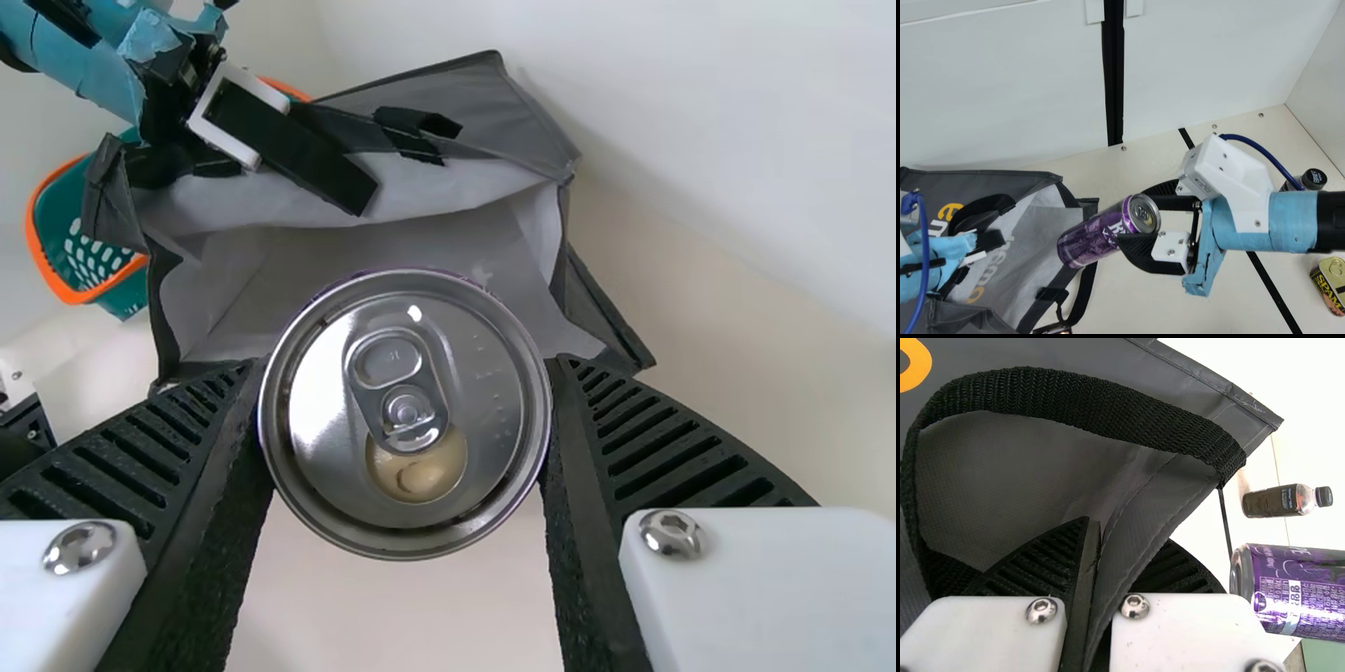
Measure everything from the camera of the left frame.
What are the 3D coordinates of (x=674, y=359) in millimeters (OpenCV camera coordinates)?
(193, 20, 471)

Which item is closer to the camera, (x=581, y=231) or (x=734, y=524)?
(x=734, y=524)

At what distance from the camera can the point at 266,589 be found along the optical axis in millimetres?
418

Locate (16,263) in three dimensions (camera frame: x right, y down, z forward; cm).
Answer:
(-58.6, -9.7, 73.9)

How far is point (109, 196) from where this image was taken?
290 mm

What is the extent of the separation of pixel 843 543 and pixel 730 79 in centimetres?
44.3

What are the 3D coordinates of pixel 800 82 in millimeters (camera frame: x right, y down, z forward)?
(240, -173, 372)

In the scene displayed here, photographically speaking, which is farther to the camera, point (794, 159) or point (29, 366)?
point (29, 366)

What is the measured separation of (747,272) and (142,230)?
490 millimetres

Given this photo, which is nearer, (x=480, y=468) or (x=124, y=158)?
(x=480, y=468)

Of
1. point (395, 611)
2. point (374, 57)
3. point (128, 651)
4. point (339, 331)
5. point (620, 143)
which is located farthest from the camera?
point (374, 57)

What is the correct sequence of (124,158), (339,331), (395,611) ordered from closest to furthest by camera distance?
(339,331) → (124,158) → (395,611)

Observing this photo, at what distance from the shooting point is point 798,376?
44.3cm

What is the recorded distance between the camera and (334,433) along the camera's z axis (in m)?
0.10

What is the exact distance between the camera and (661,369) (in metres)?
0.47

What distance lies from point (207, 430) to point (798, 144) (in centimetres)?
45.7

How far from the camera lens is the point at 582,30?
19.12 inches

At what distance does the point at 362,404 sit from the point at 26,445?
567mm

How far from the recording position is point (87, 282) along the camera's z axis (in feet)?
2.12

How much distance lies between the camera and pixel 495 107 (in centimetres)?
41.5

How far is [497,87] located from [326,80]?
53.2 centimetres

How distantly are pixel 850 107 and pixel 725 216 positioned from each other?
0.14 metres

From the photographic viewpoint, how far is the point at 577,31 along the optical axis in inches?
19.38
